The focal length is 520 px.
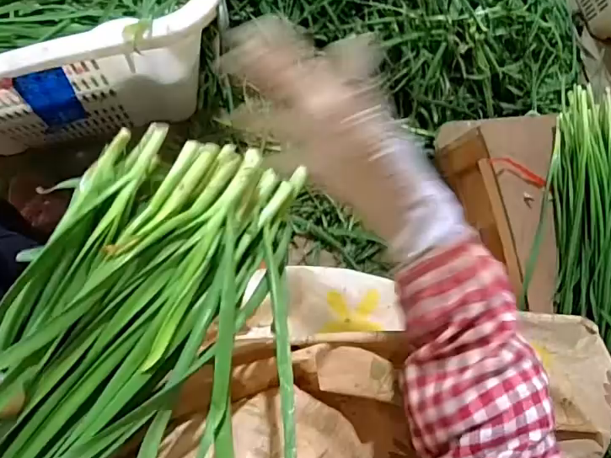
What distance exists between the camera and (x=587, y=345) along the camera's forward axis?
506 millimetres

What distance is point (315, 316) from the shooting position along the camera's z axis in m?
0.47

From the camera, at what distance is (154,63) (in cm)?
53.7

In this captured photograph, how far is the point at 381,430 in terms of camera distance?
1.318 ft

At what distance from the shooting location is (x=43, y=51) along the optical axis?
41.9 cm

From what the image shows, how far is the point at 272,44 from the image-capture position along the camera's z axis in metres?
0.35

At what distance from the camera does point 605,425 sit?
389mm

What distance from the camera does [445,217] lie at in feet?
1.03

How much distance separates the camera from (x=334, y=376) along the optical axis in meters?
0.37
